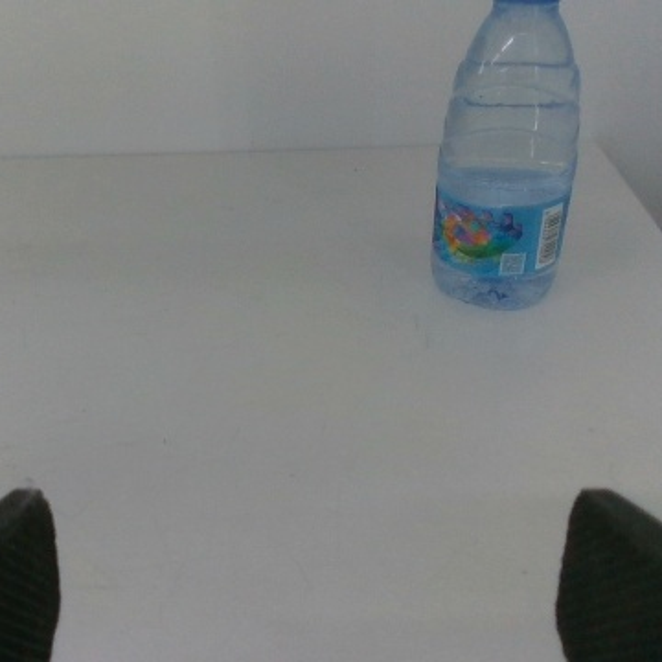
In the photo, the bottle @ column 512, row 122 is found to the right of the gripper.
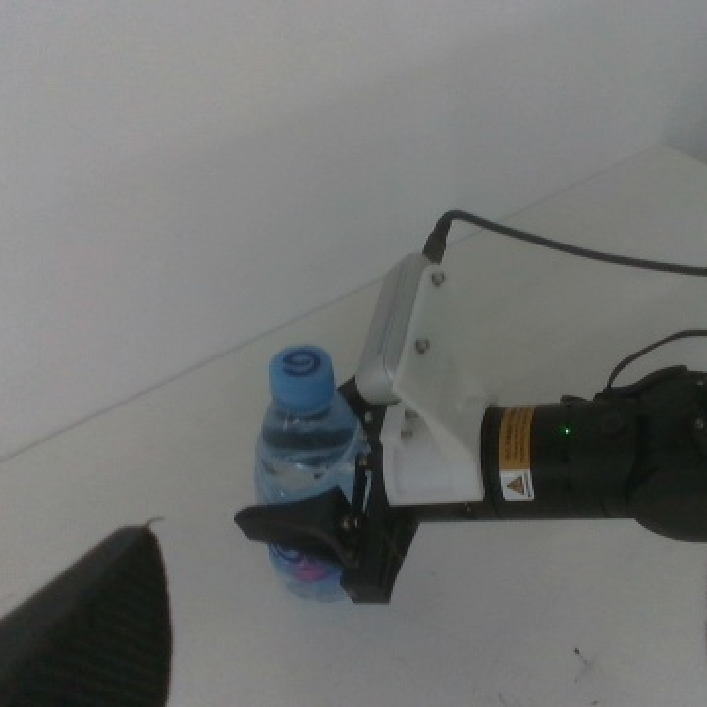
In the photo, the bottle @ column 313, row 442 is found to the left of the gripper.
